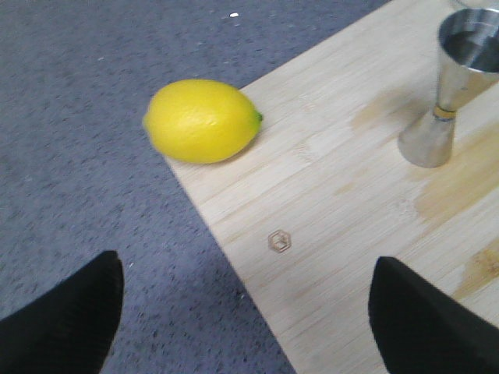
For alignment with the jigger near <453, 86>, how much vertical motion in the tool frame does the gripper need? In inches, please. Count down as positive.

-1.5

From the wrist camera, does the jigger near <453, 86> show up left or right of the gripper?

right

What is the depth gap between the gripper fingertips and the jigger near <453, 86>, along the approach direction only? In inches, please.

5.1

